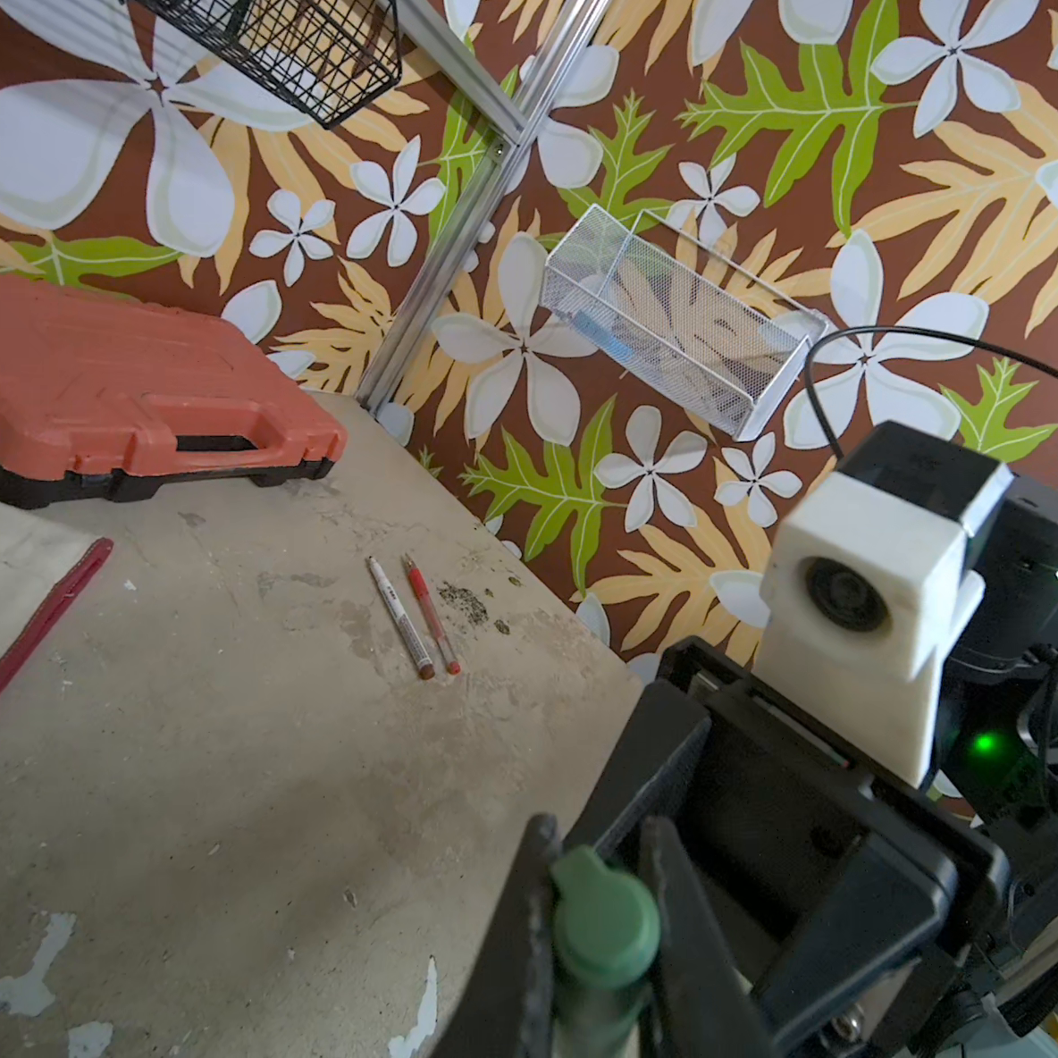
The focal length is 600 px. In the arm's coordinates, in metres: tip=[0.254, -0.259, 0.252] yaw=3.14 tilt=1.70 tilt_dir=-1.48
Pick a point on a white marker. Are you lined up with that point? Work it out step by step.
White marker: at (398, 617)
Where the gripper would land if it went straight down: below the image
Offset right in the image ≈ -0.050 m
Offset up in the image ≈ 0.376 m
Image right, in the arm's axes = (cos(yaw), sin(yaw)) = (cos(3.14), sin(3.14)) = (-1.000, 0.002)
Image up, in the arm's axes = (-sin(yaw), cos(yaw)) = (-0.002, -1.000)
Move = offset right × image right + offset up × image up = -0.050 × (-1.000, 0.002) + 0.376 × (-0.002, -1.000) = (0.049, -0.376) m
Target = tip + move = (0.254, -0.259) + (0.049, -0.376) = (0.303, -0.635) m
Distance to move = √(0.049² + (-0.376)²) = 0.379 m
Lined up (within 0.02 m)? 0.379 ≥ 0.02, so no
